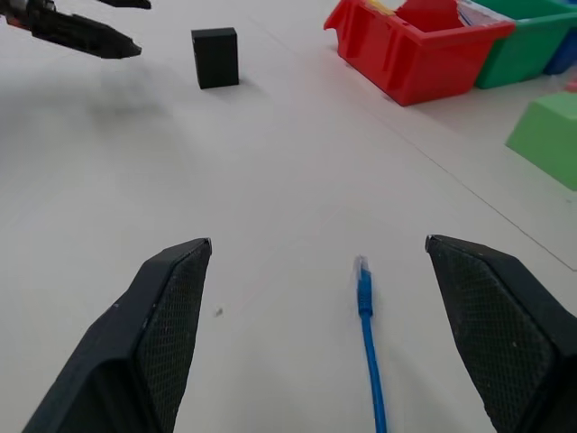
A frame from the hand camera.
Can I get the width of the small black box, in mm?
about 42 millimeters
